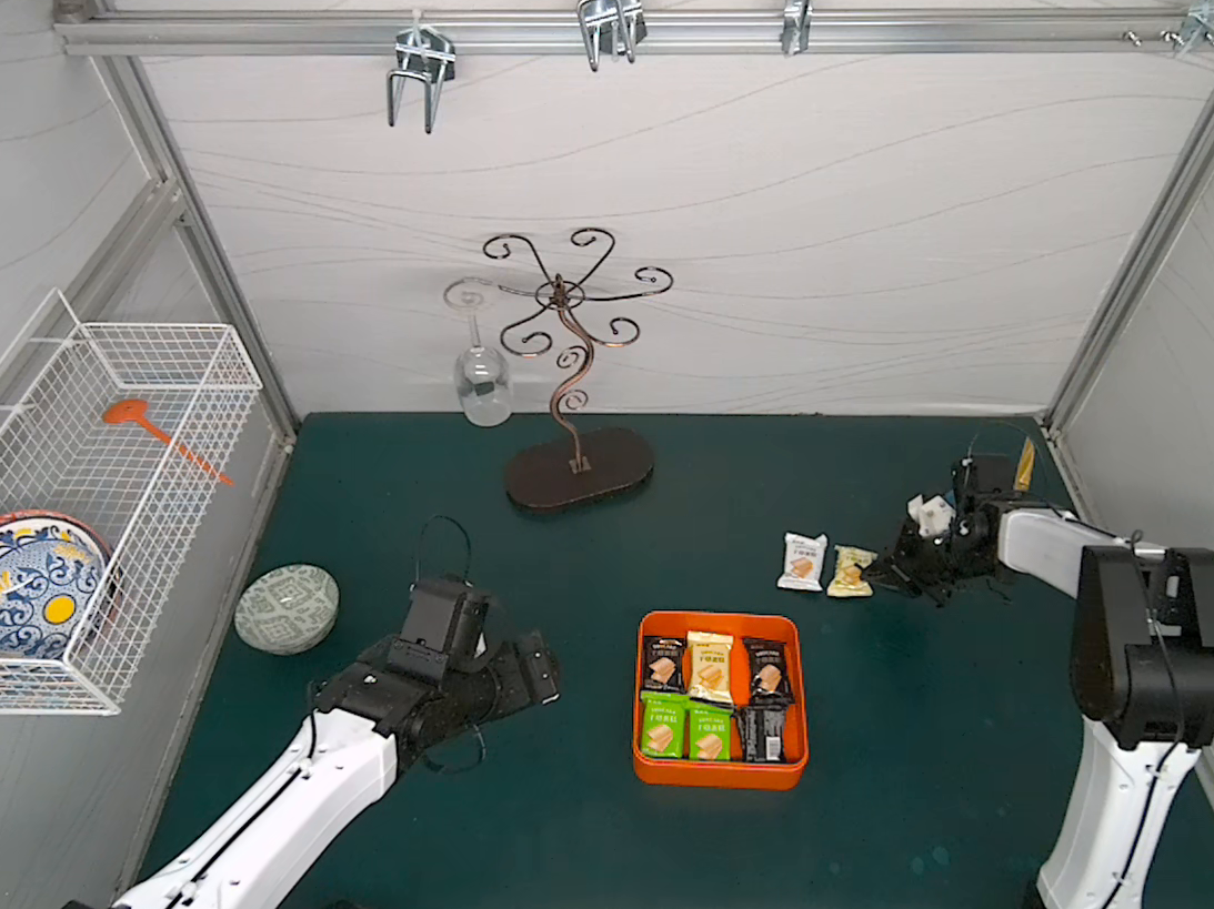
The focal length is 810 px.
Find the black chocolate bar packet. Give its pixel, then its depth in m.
(763, 717), 0.899 m
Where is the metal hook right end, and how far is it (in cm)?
(1202, 29), 78.0 cm
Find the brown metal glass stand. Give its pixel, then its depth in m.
(612, 467), 1.168 m
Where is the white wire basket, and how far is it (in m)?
(36, 551), 0.628 m
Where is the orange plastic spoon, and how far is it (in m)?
(127, 410), 0.788 m
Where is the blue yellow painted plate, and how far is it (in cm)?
(27, 584), 63.3 cm
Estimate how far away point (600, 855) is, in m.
0.834
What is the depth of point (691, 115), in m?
0.921
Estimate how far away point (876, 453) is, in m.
1.189
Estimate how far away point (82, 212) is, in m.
0.827
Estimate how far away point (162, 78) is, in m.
0.878
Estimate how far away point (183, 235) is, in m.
0.987
